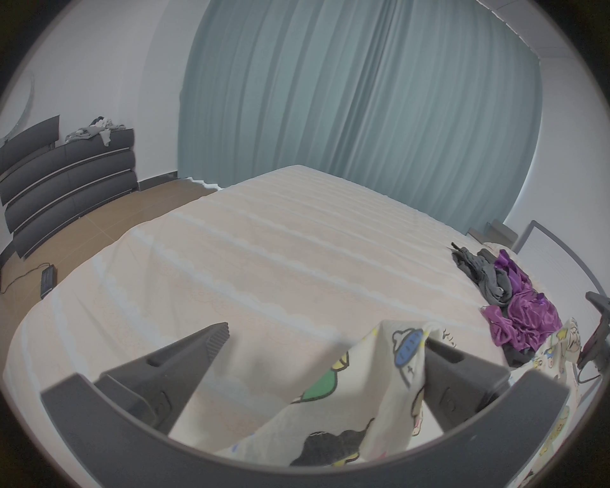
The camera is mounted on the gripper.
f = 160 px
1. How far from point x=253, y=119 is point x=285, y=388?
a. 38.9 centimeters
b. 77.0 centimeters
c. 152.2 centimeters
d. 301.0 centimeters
c.
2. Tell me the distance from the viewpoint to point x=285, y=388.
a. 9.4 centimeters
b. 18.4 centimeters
a.
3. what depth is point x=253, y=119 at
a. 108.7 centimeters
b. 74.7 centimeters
a.
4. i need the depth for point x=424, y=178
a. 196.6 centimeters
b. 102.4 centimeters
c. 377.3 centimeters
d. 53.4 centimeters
b.
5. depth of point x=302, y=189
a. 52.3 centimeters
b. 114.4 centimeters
a.
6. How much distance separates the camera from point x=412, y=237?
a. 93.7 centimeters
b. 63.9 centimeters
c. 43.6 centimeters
c.
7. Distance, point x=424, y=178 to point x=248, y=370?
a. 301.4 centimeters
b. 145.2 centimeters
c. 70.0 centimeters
b.
